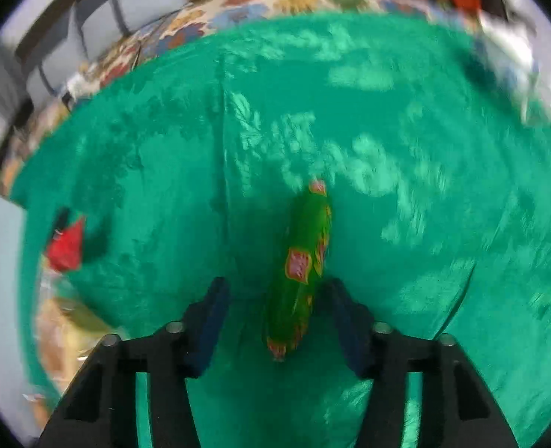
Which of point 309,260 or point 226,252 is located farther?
point 226,252

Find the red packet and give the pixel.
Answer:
[67, 246]

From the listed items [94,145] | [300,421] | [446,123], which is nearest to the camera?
[300,421]

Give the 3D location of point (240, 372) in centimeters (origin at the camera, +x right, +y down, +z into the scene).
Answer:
(-2.1, 9.0, 11.8)

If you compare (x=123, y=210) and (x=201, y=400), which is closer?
(x=201, y=400)

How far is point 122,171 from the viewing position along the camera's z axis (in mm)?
189

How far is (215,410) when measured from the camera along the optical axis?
0.11 metres

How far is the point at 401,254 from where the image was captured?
0.12 metres

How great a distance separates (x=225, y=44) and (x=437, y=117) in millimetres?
263

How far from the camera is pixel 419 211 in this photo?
0.13m

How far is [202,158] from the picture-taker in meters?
0.17

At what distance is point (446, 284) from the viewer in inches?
4.37

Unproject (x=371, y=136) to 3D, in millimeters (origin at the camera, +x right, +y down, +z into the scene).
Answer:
(71, -64, 151)

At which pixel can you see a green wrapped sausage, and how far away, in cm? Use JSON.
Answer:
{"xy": [300, 270], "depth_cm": 11.1}

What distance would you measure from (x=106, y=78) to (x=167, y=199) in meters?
0.71

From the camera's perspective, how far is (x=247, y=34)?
0.756 feet

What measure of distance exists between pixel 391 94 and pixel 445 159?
7.5 cm

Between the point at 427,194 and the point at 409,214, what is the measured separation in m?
0.02

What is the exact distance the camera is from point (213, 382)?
118 mm
